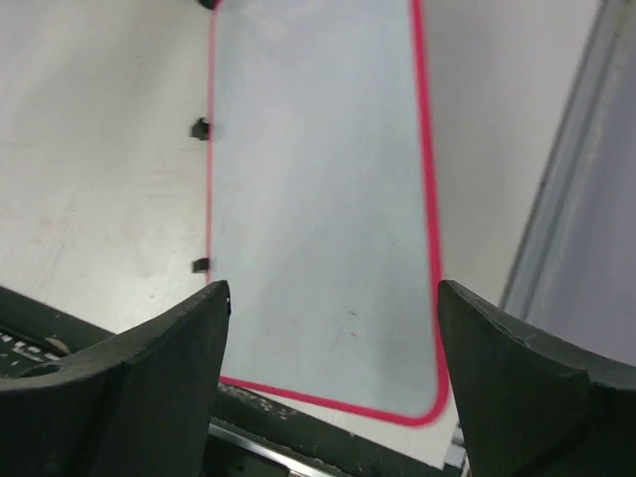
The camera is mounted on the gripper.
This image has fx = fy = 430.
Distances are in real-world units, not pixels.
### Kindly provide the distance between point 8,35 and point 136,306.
37.3 centimetres

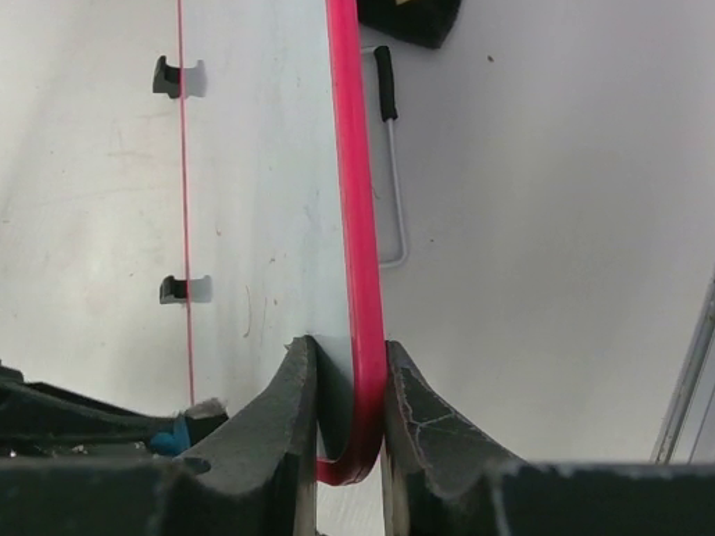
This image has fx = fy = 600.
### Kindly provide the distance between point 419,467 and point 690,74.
38.1 centimetres

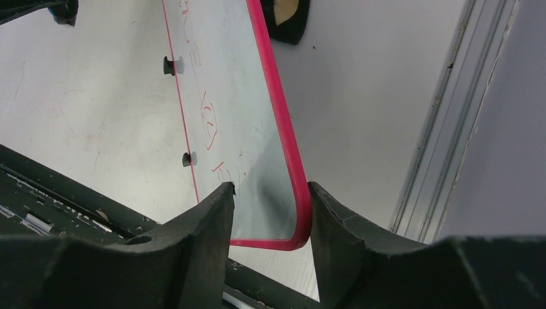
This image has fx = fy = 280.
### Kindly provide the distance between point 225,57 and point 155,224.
35.5 centimetres

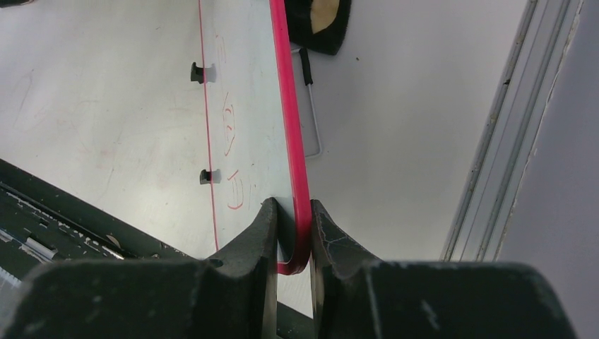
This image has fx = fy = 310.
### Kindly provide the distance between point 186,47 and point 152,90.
8.6 centimetres

